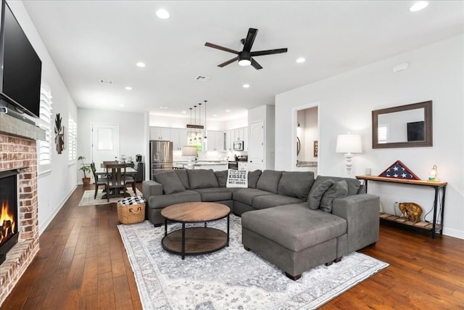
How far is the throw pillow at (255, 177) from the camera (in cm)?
464.1
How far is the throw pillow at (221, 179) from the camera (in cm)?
474.6
